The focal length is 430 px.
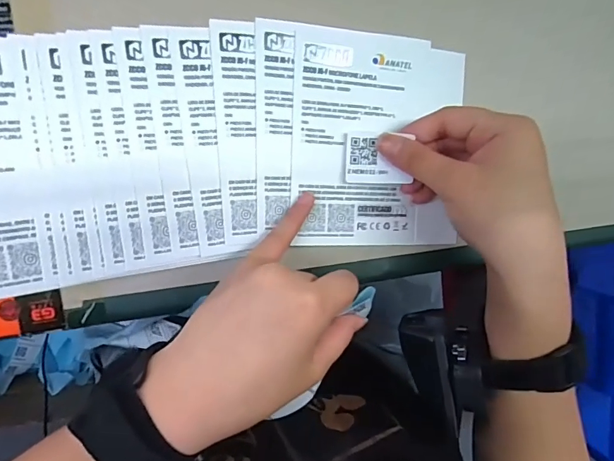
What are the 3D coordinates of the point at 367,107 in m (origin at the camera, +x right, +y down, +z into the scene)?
(0.036, -0.073, 0.253)

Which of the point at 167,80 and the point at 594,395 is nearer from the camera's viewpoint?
the point at 167,80

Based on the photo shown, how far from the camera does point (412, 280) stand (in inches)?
17.44

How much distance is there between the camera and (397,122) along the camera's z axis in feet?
0.846

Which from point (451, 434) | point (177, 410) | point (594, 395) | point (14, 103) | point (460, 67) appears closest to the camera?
point (177, 410)

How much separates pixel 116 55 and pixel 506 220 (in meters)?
0.206

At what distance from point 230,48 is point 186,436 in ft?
0.625

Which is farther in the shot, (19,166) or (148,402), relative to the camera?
(19,166)

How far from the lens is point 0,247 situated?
0.664ft

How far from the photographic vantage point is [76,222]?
0.212 meters

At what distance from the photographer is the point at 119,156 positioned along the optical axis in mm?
216

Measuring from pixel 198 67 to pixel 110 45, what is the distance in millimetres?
43

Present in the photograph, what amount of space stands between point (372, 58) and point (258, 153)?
8.8 centimetres

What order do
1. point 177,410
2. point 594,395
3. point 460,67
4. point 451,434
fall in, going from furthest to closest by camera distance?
point 594,395 > point 460,67 > point 451,434 > point 177,410

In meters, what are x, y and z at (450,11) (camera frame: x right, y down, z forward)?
(0.171, -0.261, 0.510)

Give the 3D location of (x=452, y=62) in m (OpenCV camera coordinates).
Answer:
(0.092, -0.106, 0.269)

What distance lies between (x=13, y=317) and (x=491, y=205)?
268mm

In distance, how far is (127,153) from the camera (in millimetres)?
217

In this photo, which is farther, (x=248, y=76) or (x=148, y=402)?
(x=248, y=76)

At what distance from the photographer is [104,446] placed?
18.1cm

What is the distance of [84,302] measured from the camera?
0.823 feet

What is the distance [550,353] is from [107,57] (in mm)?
269

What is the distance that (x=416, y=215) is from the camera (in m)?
0.268
